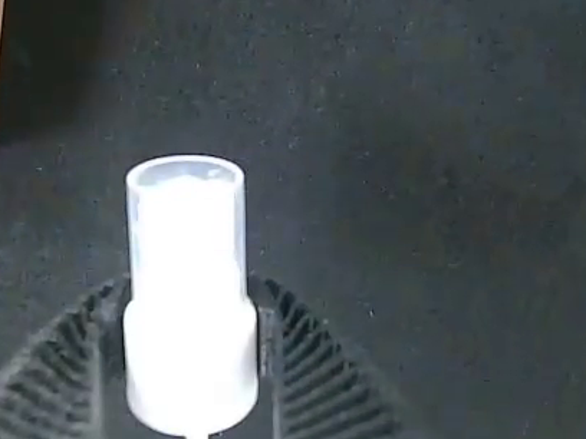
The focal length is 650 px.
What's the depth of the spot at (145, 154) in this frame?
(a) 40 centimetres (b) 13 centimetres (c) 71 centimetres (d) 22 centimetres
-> d
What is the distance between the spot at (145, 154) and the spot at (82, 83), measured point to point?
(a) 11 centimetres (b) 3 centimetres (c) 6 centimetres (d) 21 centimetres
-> b
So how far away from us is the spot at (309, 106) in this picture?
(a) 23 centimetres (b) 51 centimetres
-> a
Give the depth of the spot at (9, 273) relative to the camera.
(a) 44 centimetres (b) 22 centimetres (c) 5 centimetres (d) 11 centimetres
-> b
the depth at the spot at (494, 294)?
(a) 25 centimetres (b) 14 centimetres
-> a
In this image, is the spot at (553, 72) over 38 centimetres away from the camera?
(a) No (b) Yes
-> a
